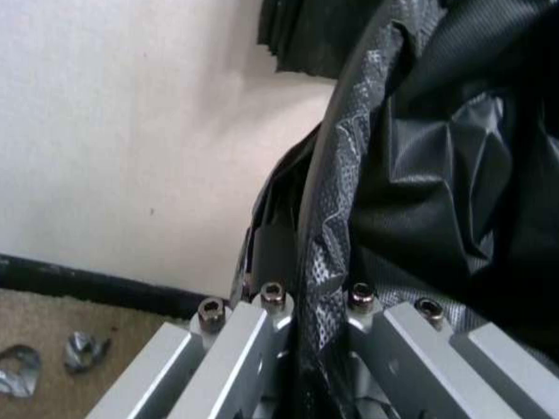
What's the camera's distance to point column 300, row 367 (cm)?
9.6 cm
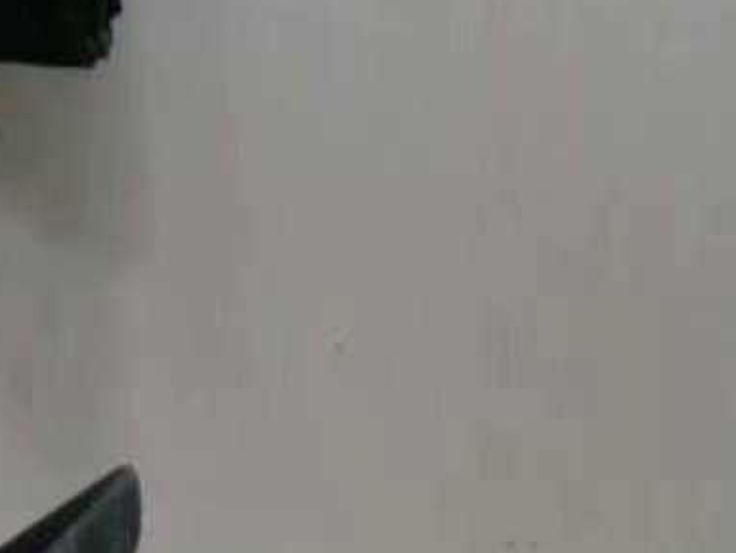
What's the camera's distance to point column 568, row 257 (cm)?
43.5 cm
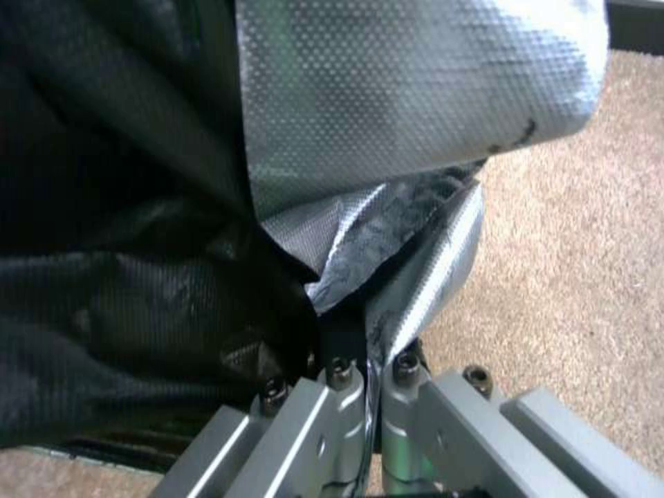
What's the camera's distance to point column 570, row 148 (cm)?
37.4 cm
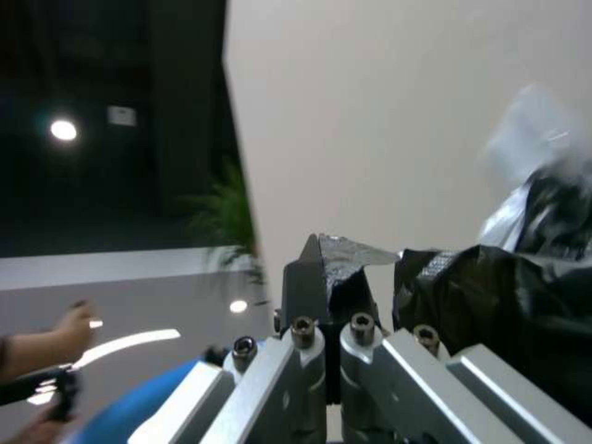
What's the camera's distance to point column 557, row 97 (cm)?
16.5 cm
